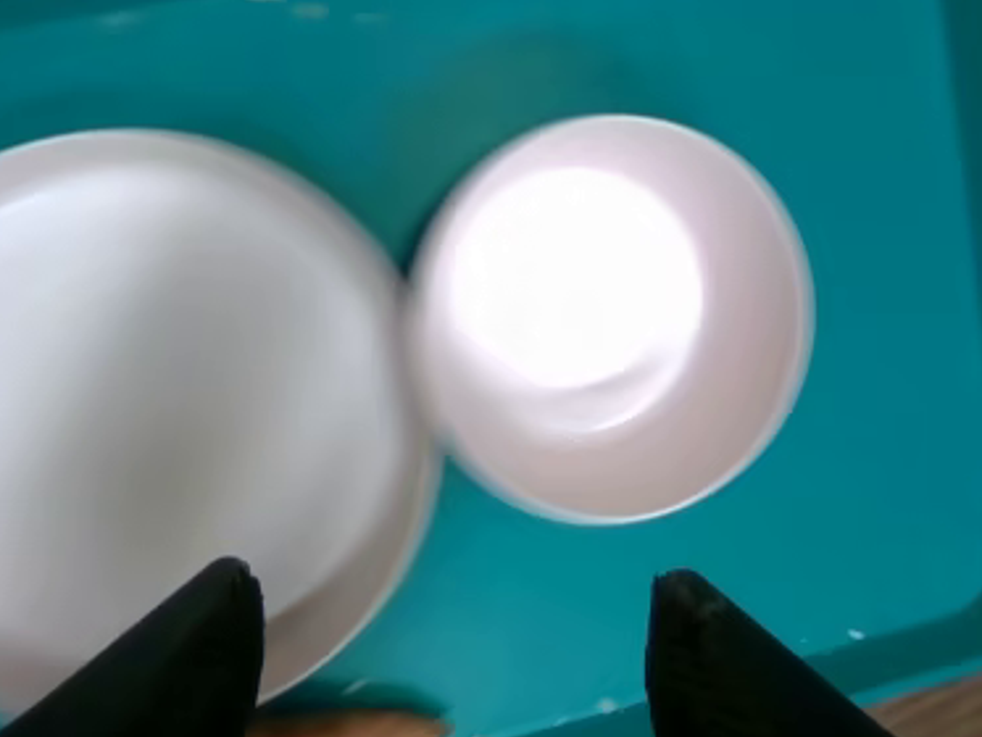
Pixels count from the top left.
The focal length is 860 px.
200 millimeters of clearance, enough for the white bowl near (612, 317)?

yep

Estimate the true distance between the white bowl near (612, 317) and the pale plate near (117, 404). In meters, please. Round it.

about 0.17 meters

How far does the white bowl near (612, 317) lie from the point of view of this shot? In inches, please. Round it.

about 12 inches

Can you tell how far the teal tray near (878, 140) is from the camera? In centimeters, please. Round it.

about 31 centimeters

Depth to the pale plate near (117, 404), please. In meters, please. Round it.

about 0.27 meters

